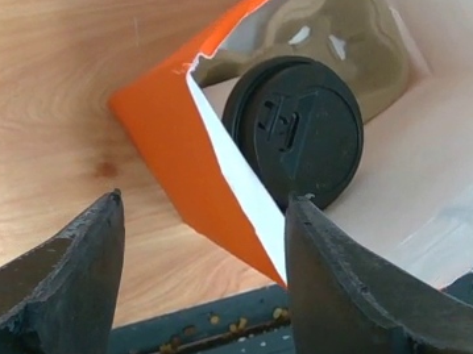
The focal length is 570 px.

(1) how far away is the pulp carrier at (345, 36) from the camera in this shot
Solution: Approximately 43.9 cm
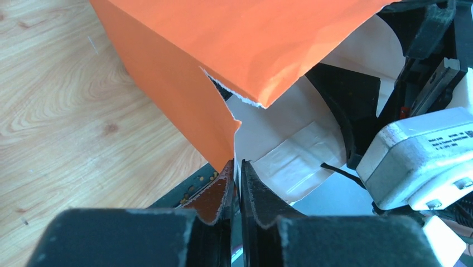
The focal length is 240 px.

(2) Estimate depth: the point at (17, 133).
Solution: Approximately 26.6 cm
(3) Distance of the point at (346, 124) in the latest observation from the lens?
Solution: Approximately 19.8 cm
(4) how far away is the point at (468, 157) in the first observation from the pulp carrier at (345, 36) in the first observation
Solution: Approximately 18.8 cm
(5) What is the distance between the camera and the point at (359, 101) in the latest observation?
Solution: Approximately 20.8 cm
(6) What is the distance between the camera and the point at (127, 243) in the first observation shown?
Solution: Approximately 42.2 cm
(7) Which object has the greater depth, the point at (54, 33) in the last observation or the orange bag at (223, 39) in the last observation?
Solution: The point at (54, 33) in the last observation
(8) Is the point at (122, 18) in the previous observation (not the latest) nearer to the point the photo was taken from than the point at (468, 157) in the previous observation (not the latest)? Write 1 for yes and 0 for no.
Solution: 0
